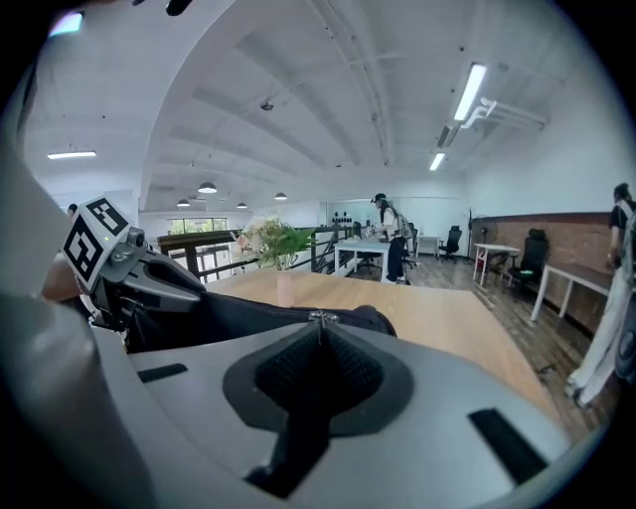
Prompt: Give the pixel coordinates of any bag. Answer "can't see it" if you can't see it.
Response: (249, 313)

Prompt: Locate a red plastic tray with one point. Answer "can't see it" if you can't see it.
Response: can't see it

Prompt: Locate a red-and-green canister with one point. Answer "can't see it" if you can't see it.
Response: can't see it

